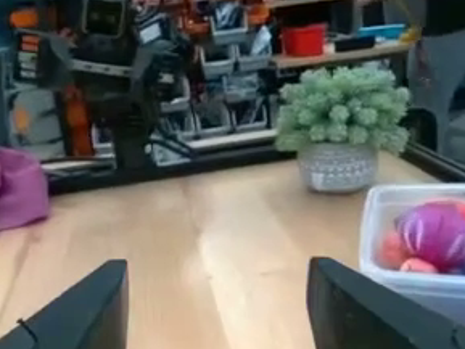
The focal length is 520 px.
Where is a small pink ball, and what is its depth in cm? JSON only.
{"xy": [433, 227], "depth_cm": 39.4}
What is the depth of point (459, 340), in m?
0.069
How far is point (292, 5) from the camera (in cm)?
298.9
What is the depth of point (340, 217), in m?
0.560
